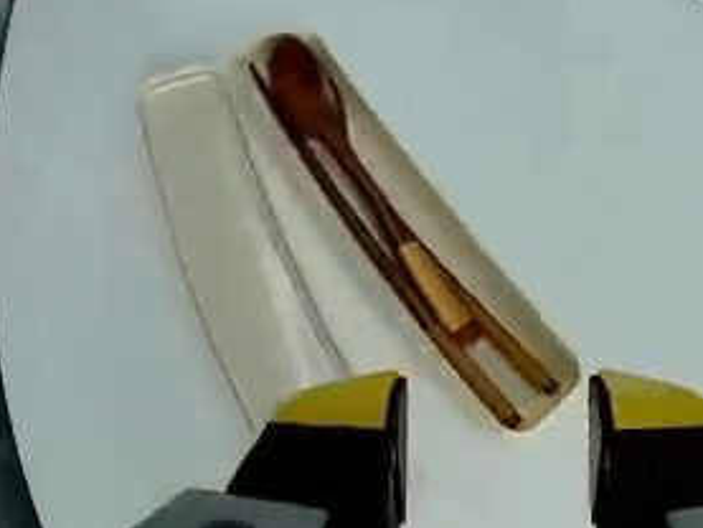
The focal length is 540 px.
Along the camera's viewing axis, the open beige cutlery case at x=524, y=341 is twenty-four centimetres out.
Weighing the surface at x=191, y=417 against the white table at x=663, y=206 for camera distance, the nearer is the surface at x=191, y=417.
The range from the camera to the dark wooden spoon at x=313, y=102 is twenty-seven centimetres.
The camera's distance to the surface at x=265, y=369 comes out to twenty-four centimetres.
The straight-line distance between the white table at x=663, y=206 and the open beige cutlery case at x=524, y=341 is fourteen centimetres.
